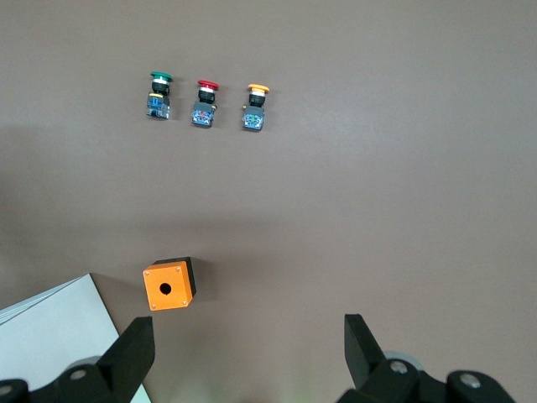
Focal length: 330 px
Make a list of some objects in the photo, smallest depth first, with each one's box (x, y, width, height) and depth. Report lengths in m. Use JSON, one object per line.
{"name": "white paper stack", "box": [0, 275, 118, 115], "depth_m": 0.487}
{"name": "orange box", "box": [143, 257, 53, 54], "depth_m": 0.591}

